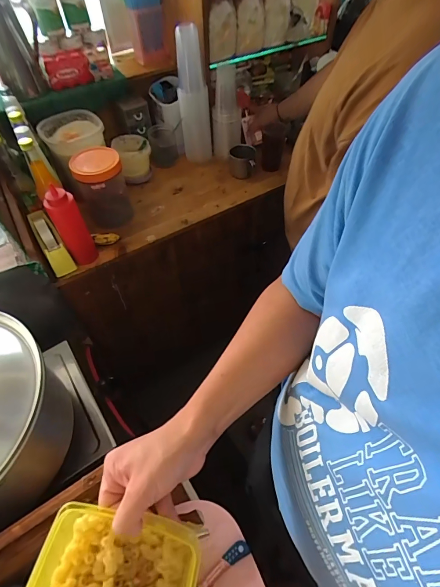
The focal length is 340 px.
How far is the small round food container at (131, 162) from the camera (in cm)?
108.3
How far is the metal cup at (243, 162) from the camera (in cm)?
106.6
